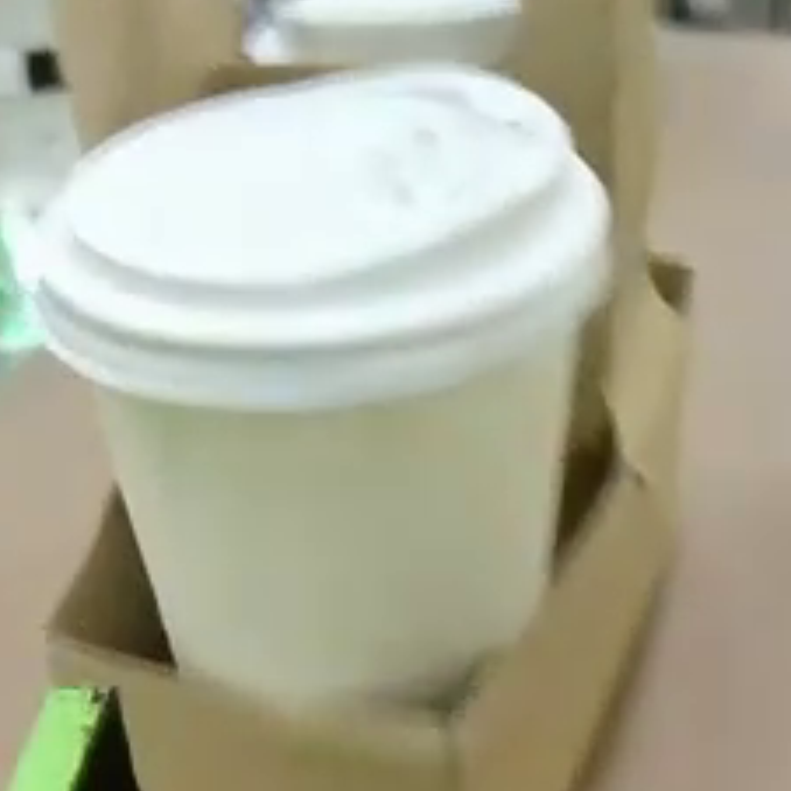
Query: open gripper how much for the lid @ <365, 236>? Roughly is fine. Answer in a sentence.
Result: My estimate is 3 inches.
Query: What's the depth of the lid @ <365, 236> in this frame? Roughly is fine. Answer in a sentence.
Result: The camera is 7 inches from the lid @ <365, 236>.
